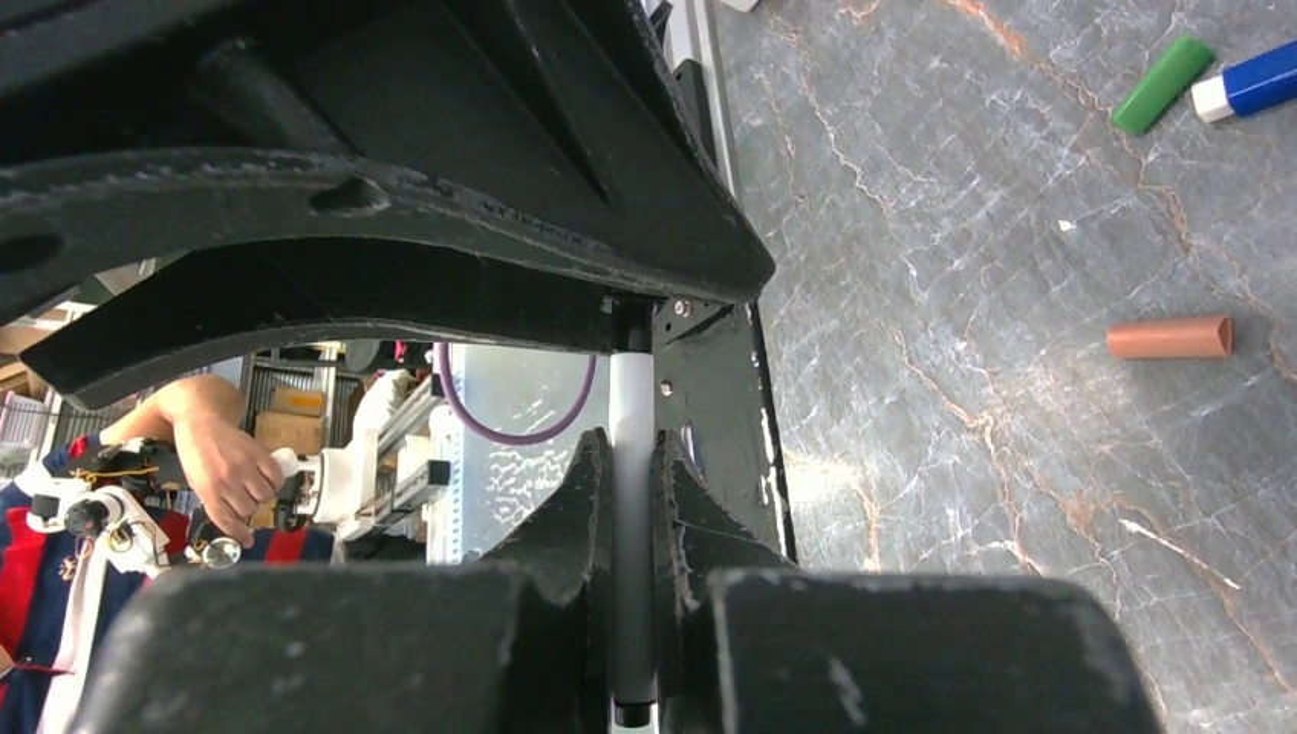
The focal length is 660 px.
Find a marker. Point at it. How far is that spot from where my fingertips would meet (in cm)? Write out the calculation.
Where the fingertips would meet: pixel (638, 443), depth ≈ 15.0 cm
Marker: pixel (1254, 87), depth ≈ 19.9 cm
Forward = object depth - fingertip depth = 19.9 - 15.0 = 4.9 cm
Right of the fingertips ≈ 18.6 cm
Down from the fingertips ≈ -10.2 cm
Distance = √(forward² + right² + down²) = √(4.9² + 18.6² + (-10.2)²) = 21.8 cm
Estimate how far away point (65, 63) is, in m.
0.06
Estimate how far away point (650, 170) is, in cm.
11.9
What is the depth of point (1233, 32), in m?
0.21
